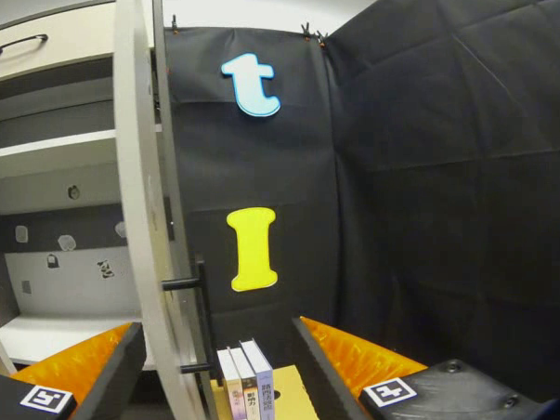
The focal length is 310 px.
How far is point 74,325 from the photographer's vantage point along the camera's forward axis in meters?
0.523

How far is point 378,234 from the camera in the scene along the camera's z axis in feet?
2.940

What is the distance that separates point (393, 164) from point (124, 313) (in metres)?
0.860

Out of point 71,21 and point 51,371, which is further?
point 71,21

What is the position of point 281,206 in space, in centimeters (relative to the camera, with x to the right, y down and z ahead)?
(0.7, -1.1, 96.5)

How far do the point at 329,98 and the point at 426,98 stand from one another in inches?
17.41

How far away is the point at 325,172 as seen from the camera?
102.8 cm

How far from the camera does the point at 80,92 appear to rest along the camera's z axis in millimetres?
466

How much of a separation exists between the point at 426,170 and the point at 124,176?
752mm

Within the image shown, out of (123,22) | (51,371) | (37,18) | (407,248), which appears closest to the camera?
(51,371)

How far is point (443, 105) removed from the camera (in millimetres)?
652

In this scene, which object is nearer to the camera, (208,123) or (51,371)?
(51,371)

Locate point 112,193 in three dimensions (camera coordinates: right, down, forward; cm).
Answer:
(-39.2, -4.0, 62.3)

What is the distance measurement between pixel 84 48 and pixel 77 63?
32 millimetres

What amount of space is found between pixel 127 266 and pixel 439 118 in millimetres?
894

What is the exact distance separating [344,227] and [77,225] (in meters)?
0.830

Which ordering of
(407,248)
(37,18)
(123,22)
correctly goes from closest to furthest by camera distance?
(123,22), (37,18), (407,248)

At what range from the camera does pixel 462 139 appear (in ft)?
2.043

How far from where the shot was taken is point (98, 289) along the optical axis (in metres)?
0.612

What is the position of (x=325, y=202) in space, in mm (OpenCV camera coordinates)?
(159, -29, 1027)

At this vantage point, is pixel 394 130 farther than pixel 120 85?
Yes

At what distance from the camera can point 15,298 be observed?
20.35 inches

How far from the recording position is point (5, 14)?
581 mm
